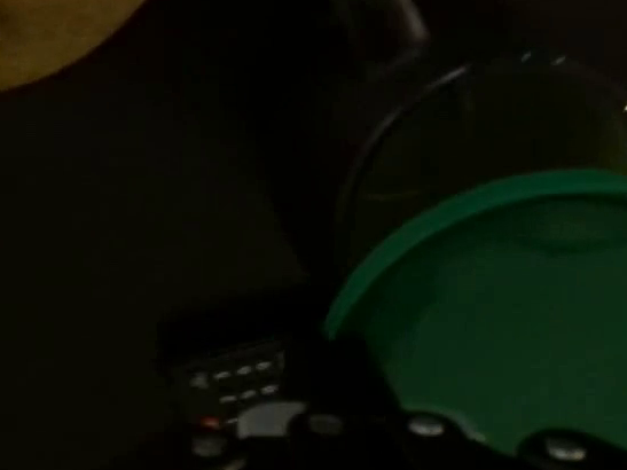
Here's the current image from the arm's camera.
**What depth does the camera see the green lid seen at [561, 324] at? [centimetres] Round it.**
18 cm

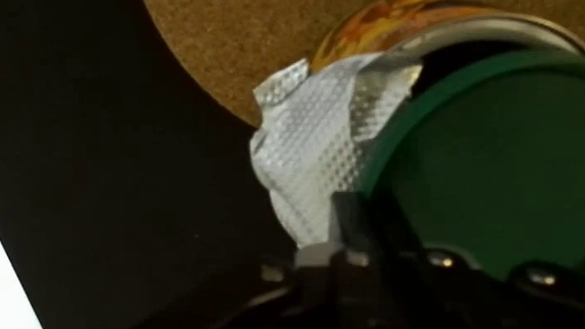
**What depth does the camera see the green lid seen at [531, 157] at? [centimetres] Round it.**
17 cm

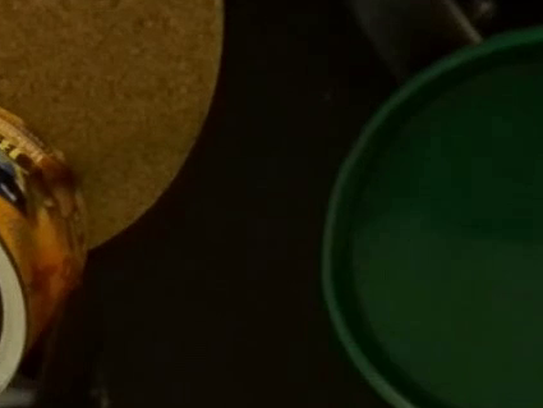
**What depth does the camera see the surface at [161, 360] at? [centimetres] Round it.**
33 cm

